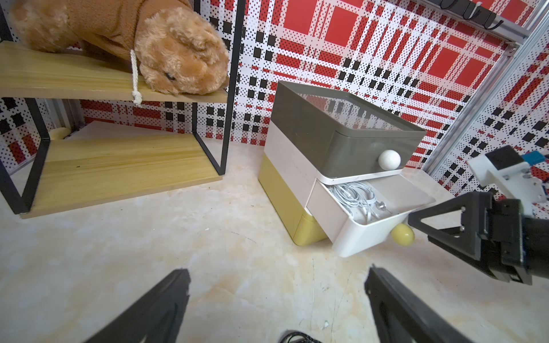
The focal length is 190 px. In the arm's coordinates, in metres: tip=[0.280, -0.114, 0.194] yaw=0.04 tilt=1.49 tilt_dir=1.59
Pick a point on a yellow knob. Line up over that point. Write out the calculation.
Yellow knob: pixel (403, 236)
Where the gripper would land: below the picture
Offset right in the picture ~ 0.194 m
Offset up in the picture ~ 0.124 m
Picture right, in the arm's axes = (cos(yaw), sin(yaw)) = (cos(0.04), sin(0.04)) = (0.999, 0.040)
Picture up, in the arm's axes = (-sin(yaw), cos(yaw)) = (-0.040, 0.999)
Move = offset right * picture right + offset up * picture up = 0.194 * (0.999, 0.040) + 0.124 * (-0.040, 0.999) = (0.189, 0.132) m
Goal = tip + move = (0.280, -0.114) + (0.189, 0.132) = (0.469, 0.018) m
Distance to move = sqrt(0.189**2 + 0.132**2) = 0.231 m
Lined up already (within 0.02 m)? 0.231 >= 0.02, so no
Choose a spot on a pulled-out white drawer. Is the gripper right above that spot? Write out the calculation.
Pulled-out white drawer: pixel (353, 235)
Where the gripper would land: below the picture
Offset right in the picture ~ 0.112 m
Offset up in the picture ~ 0.108 m
Picture right, in the arm's axes = (cos(yaw), sin(yaw)) = (cos(0.04), sin(0.04)) = (0.999, 0.040)
Picture up, in the arm's axes = (-sin(yaw), cos(yaw)) = (-0.040, 0.999)
Move = offset right * picture right + offset up * picture up = 0.112 * (0.999, 0.040) + 0.108 * (-0.040, 0.999) = (0.108, 0.112) m
Goal = tip + move = (0.280, -0.114) + (0.108, 0.112) = (0.388, -0.002) m
Distance to move = sqrt(0.108**2 + 0.112**2) = 0.156 m
Lined up (within 0.02 m)? 0.156 >= 0.02, so no
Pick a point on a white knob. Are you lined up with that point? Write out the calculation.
White knob: pixel (389, 157)
Where the gripper would land: below the picture
Offset right in the picture ~ 0.167 m
Offset up in the picture ~ 0.190 m
Picture right, in the arm's axes = (cos(yaw), sin(yaw)) = (cos(0.04), sin(0.04)) = (0.999, 0.040)
Picture up, in the arm's axes = (-sin(yaw), cos(yaw)) = (-0.040, 0.999)
Move = offset right * picture right + offset up * picture up = 0.167 * (0.999, 0.040) + 0.190 * (-0.040, 0.999) = (0.159, 0.196) m
Goal = tip + move = (0.280, -0.114) + (0.159, 0.196) = (0.439, 0.082) m
Distance to move = sqrt(0.159**2 + 0.196**2) = 0.252 m
Lined up (within 0.02 m)? 0.252 >= 0.02, so no
